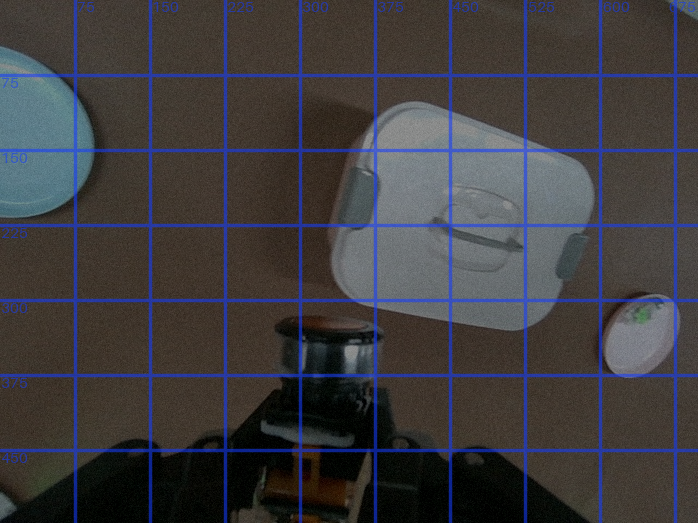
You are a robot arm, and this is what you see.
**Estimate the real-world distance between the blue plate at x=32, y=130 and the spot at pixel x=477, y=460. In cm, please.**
59.1 centimeters.

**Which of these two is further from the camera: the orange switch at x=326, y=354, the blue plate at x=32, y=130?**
The blue plate.

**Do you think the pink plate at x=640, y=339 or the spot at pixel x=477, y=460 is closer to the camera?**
The spot at pixel x=477, y=460.

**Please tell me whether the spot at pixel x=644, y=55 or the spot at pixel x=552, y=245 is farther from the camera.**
The spot at pixel x=644, y=55.

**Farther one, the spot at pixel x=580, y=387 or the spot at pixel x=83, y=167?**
The spot at pixel x=580, y=387.

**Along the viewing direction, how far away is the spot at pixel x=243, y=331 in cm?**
62.9 centimeters.

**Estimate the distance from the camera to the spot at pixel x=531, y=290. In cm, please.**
56.1 centimeters.

